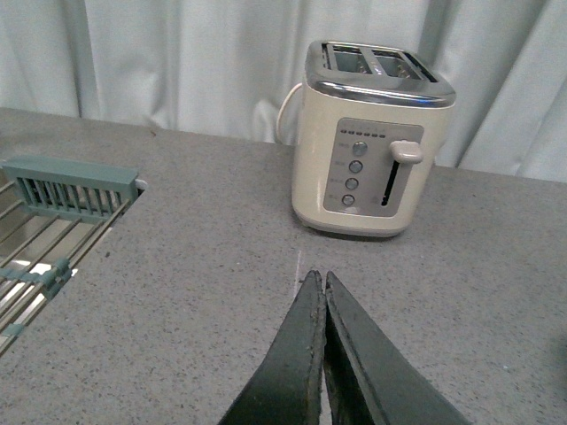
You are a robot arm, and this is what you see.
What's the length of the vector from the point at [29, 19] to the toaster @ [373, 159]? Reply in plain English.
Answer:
My estimate is 62.3cm.
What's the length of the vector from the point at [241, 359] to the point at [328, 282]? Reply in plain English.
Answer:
My estimate is 23.0cm.
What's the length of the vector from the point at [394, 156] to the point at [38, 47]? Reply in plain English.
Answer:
My estimate is 64.6cm.
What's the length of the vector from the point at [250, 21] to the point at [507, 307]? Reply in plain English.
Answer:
My estimate is 52.5cm.
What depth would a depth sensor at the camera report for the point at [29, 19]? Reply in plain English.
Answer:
58.5cm.
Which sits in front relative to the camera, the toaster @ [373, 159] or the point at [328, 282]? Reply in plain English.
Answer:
It looks like the point at [328, 282] is nearer.
